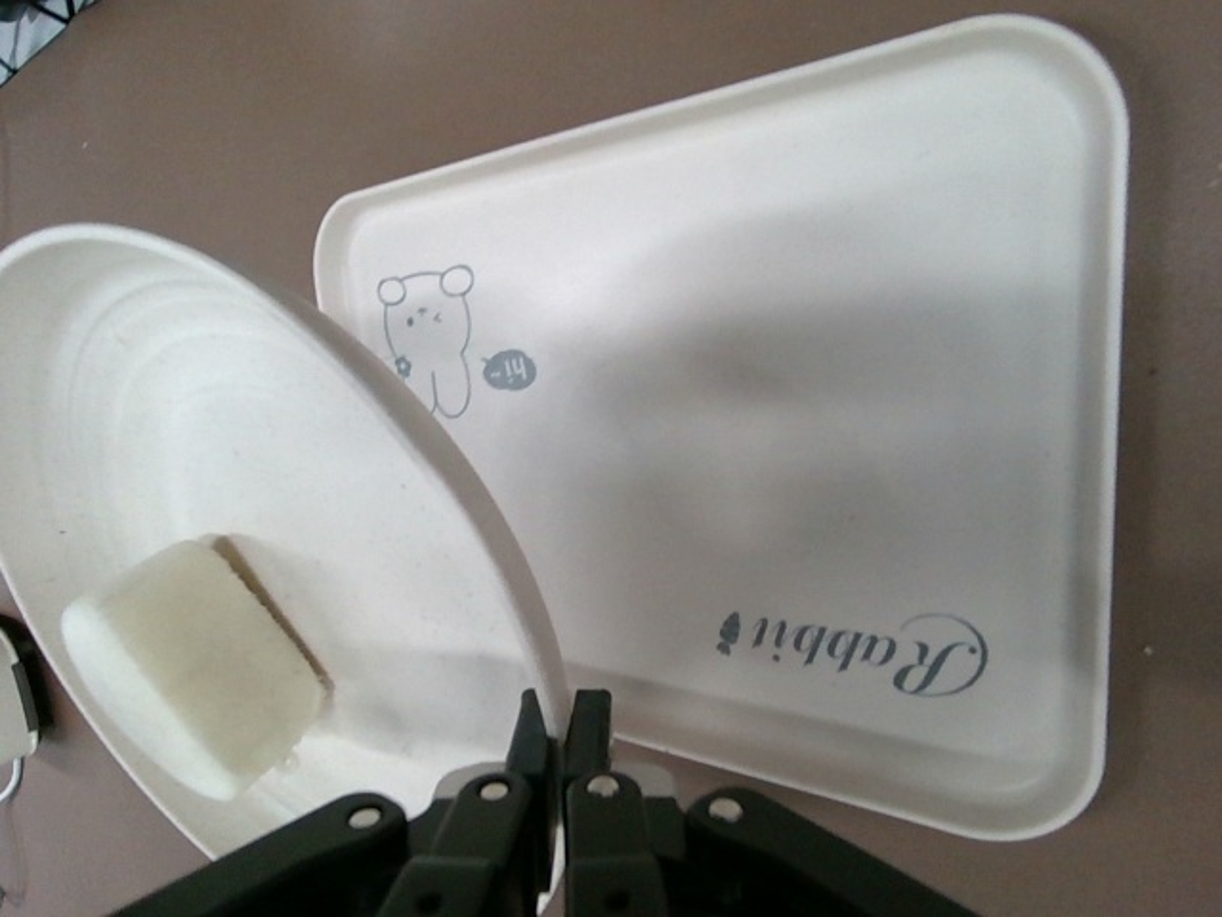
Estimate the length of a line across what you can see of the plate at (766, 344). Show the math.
True span ~ 22.4 cm
Edge pixels: (700, 756), (725, 88)
Span in the image = sqrt((725 - 700)**2 + (756 - 88)**2) = 668 px
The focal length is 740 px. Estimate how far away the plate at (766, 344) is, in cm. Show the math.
Distance = focal length * true span / span in the image = 740 * 22.4 / 668 = 24.8 cm
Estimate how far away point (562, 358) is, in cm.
27.9
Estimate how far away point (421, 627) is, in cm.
17.9
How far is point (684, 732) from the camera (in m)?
0.275
